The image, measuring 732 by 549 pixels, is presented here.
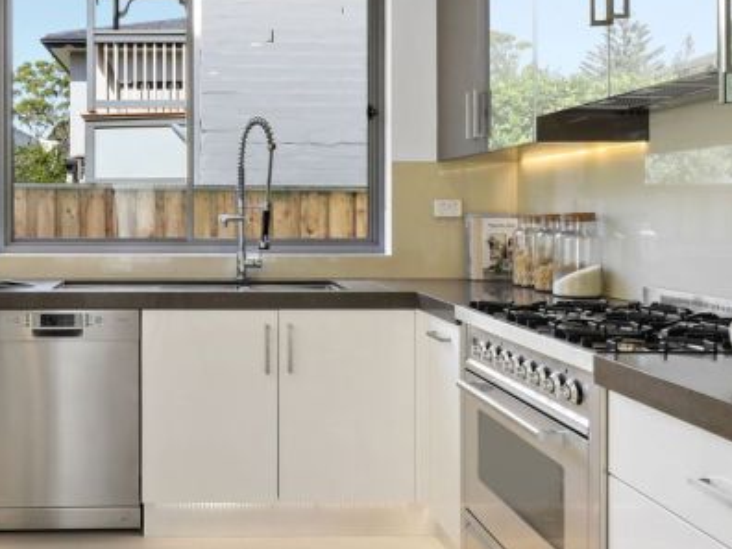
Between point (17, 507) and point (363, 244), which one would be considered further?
point (363, 244)

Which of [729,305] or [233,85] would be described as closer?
[729,305]

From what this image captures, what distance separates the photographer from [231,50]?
3.56m

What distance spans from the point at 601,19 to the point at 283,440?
176 centimetres

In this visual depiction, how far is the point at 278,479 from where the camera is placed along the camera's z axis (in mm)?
3093

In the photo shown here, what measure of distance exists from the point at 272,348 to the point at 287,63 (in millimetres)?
1339

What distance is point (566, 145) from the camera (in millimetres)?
3192

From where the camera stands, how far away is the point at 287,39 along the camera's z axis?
3.62 metres

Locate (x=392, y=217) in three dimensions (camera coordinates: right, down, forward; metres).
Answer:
(0.08, -0.26, 3.72)

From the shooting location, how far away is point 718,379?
64.4 inches

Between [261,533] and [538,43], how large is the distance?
6.46 ft

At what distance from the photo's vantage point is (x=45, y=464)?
2905 mm

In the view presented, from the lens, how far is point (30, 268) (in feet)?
10.9

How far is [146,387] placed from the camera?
2958 mm

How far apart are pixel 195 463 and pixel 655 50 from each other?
200 cm

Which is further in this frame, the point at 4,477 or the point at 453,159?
the point at 453,159

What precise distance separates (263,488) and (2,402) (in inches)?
40.1

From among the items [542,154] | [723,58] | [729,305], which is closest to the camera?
[723,58]

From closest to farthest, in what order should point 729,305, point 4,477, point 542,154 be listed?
point 729,305
point 4,477
point 542,154

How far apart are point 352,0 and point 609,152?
53.4 inches

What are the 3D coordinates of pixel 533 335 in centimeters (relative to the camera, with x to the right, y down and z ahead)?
(38, 14, 222)

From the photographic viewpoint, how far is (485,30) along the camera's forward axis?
313 centimetres

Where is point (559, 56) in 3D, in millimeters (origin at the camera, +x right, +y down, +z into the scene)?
(525, -642, 2568)
